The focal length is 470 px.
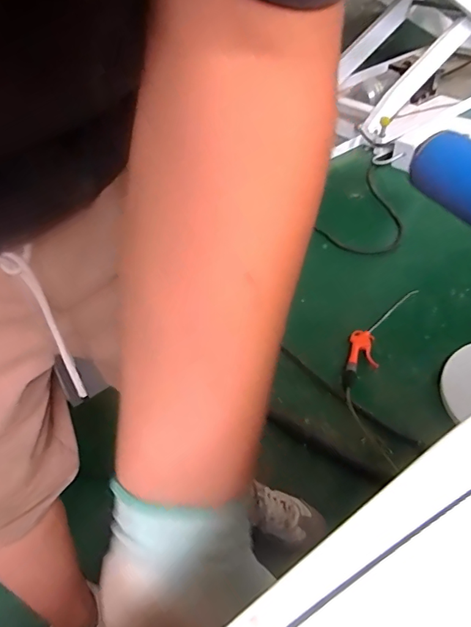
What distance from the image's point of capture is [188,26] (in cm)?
18.0

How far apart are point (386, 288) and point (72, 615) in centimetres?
126.6

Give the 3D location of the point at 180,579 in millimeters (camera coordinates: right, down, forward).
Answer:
(-26, 124, 220)

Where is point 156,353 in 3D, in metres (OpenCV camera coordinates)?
(-0.037, 0.019, 0.218)

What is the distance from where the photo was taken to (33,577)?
69.8 cm

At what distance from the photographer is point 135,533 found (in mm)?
227

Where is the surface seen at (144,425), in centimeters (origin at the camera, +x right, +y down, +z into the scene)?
(-4.3, 5.3, 22.2)

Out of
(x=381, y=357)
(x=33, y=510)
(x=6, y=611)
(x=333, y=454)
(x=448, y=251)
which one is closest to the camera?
(x=33, y=510)

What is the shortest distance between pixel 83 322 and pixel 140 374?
9.71 inches

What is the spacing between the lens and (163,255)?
8.43 inches

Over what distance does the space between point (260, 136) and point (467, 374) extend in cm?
117.7

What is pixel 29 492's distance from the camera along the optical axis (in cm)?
56.0

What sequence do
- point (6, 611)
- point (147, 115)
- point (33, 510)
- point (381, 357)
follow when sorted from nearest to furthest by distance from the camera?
point (147, 115), point (33, 510), point (6, 611), point (381, 357)

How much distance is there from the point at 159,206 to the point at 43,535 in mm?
661

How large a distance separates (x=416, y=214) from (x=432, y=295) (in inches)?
17.39

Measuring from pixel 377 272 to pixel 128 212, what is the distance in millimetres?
1526

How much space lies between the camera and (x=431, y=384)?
1.255 meters

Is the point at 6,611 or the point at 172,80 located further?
the point at 6,611

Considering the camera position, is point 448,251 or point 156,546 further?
point 448,251

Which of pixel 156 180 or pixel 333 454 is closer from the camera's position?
pixel 156 180

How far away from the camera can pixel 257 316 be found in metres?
0.208

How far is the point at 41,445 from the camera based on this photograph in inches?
22.17

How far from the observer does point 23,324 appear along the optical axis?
0.443m
